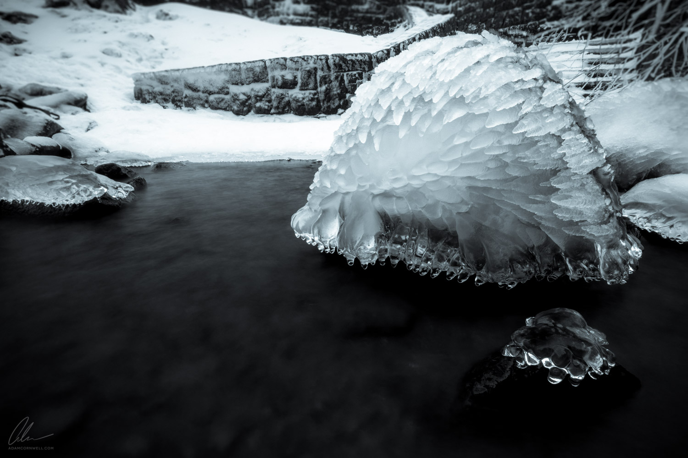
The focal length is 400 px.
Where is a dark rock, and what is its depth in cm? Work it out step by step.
Location: (535, 397)
Opposite edges: (457, 398), (640, 387)
Span in pixels = √((640 − 457)² + (398 − 387)²) = 183 px
Physical span ≈ 33.1 cm
Depth = focal length × physical span ÷ span in pixels = 400 × 33.1 ÷ 183 = 72.3 cm
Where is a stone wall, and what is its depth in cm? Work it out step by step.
Location: (274, 81)
Opposite edges: (136, 97), (452, 31)
Span in pixels = √((452 − 136)² + (97 − 31)²) = 323 px
Physical span ≈ 351.2 cm
Depth = focal length × physical span ÷ span in pixels = 400 × 351.2 ÷ 323 = 434.9 cm
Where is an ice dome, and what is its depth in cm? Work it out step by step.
Location: (470, 172)
Opposite edges: (333, 145), (619, 205)
Span in pixels = √((619 − 333)² + (205 − 145)²) = 292 px
Physical span ≈ 74.2 cm
Depth = focal length × physical span ÷ span in pixels = 400 × 74.2 ÷ 292 = 101.6 cm
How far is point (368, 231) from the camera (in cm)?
108.6
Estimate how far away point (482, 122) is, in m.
0.971
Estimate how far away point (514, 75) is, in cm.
96.7
